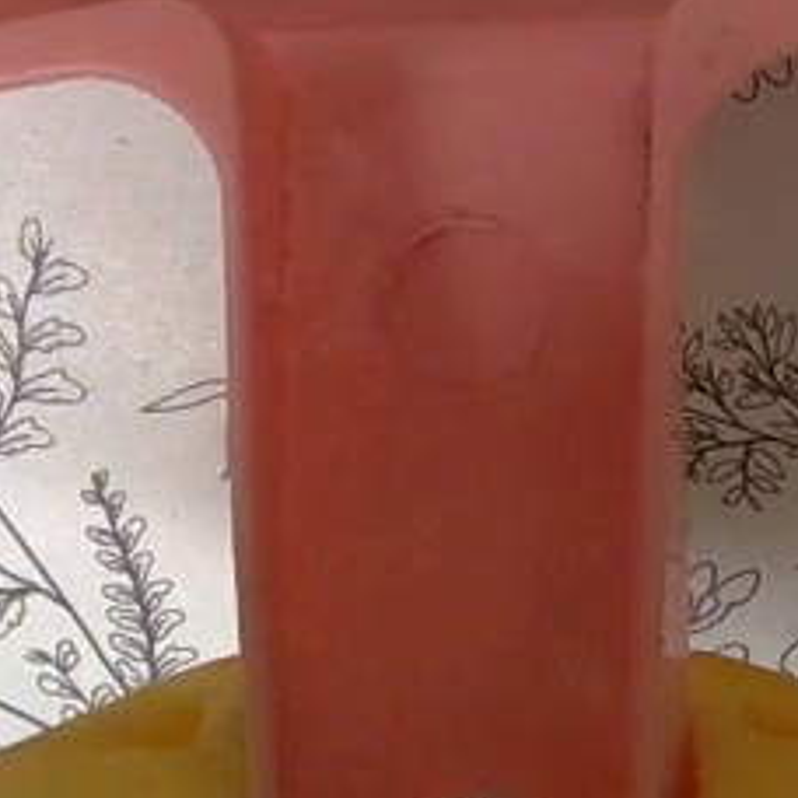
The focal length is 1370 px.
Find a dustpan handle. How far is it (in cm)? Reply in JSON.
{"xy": [453, 218], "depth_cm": 7.3}
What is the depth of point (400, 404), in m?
0.074
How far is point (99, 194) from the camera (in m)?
0.117
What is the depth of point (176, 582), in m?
0.126
